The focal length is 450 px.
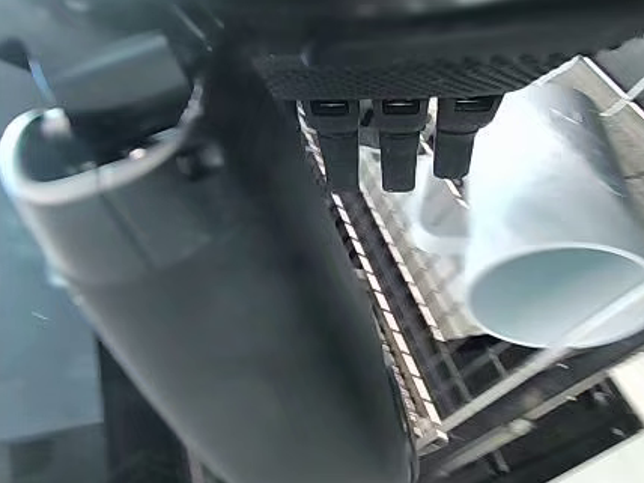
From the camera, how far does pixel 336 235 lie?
0.220ft

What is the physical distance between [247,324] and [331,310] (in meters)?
0.01

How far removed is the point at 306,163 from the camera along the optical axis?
63 mm

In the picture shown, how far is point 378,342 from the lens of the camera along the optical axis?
0.246 feet

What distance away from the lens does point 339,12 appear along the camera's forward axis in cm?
4.9

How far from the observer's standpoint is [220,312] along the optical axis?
5.4 centimetres

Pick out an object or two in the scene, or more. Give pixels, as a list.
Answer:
- pale cup (549, 230)

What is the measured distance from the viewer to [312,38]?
0.06 m

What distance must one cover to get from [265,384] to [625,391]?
589mm

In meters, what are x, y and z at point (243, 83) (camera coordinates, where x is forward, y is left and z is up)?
(0.053, 0.009, 0.018)

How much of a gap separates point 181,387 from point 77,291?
0.02m

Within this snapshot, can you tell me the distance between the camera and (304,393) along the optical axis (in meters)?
0.06

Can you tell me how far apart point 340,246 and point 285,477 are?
36mm

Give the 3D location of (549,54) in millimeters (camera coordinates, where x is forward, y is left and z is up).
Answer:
(55, -29, 24)

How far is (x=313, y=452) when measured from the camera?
69 millimetres
